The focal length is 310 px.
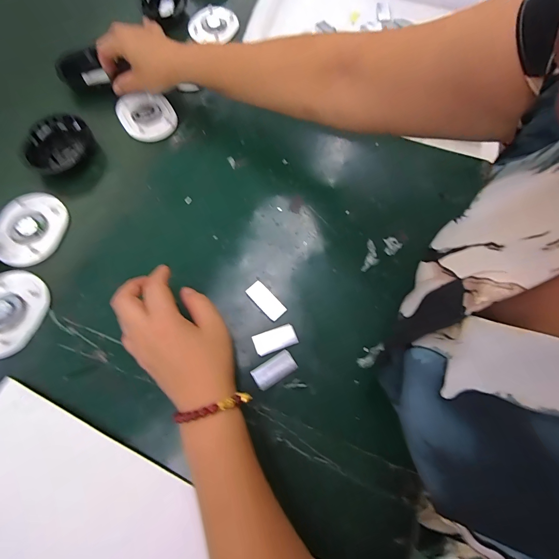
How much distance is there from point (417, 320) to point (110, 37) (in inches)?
19.08

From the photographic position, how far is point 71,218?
14.73 inches

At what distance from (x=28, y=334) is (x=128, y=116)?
0.303 m

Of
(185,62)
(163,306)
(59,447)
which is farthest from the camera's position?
(59,447)

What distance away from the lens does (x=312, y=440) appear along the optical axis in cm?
29.5

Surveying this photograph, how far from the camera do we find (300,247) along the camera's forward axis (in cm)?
36.9

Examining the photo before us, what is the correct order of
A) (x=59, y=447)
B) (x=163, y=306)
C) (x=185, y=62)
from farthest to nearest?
(x=59, y=447)
(x=185, y=62)
(x=163, y=306)

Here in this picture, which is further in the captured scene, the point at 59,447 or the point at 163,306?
the point at 59,447

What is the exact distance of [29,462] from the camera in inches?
15.11

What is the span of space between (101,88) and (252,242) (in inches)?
12.31

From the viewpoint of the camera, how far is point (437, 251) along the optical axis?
0.235 m

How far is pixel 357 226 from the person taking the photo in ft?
1.258

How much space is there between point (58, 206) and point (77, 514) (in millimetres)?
360

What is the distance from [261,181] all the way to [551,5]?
28.8cm

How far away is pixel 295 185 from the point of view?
40.1cm

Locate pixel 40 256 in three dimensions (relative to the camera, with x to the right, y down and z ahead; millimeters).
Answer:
(-271, -26, 352)

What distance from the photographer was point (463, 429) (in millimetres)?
163

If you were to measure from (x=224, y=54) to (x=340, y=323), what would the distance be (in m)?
0.328

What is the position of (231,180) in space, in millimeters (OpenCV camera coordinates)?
(-62, -127, 399)

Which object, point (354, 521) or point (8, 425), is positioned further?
point (8, 425)

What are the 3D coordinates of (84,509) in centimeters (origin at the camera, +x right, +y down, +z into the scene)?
(-22.8, 26.8, 36.3)

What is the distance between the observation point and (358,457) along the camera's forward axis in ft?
0.964

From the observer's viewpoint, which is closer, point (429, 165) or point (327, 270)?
point (327, 270)
